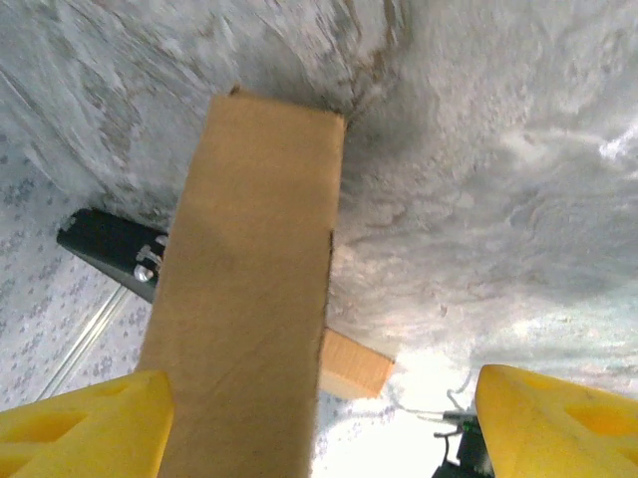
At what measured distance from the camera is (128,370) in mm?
880

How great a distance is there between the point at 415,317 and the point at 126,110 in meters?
0.283

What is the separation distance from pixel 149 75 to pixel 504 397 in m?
0.226

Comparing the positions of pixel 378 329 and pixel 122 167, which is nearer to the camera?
pixel 122 167

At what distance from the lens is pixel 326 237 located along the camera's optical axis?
0.136 m

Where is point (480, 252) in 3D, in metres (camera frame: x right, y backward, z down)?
(0.089, -0.216, 0.007)

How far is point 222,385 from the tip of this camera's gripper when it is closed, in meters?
0.041

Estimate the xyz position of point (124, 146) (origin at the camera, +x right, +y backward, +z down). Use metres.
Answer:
(-0.162, -0.319, -0.077)

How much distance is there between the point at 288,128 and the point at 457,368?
37.8cm

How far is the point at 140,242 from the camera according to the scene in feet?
1.621

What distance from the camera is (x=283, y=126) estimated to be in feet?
0.486

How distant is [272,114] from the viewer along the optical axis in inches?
5.89

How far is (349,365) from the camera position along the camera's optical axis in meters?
0.528

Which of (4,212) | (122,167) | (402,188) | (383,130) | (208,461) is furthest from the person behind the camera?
(4,212)

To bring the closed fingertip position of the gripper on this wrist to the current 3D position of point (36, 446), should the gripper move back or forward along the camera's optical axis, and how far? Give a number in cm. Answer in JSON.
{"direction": "back", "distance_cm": 3.3}

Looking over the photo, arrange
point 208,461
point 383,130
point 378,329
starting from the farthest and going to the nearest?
point 378,329 → point 383,130 → point 208,461

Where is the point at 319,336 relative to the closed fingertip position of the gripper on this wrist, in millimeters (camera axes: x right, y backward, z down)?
(-1, -33, -4)

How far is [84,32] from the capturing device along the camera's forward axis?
20.7 centimetres

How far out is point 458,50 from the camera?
12.4 cm

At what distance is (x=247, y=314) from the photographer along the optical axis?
4.95 inches

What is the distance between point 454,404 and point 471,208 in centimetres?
52.4

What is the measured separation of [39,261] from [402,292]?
0.633 meters

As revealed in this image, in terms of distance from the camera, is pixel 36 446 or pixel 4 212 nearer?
pixel 36 446

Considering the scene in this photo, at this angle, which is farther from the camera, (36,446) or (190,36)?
(190,36)

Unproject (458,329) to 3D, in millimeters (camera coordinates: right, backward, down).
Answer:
(116, -328, 76)

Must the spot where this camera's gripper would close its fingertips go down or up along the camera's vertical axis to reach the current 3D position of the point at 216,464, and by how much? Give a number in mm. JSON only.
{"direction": "down", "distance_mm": 30}

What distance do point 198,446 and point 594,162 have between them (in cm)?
16.0
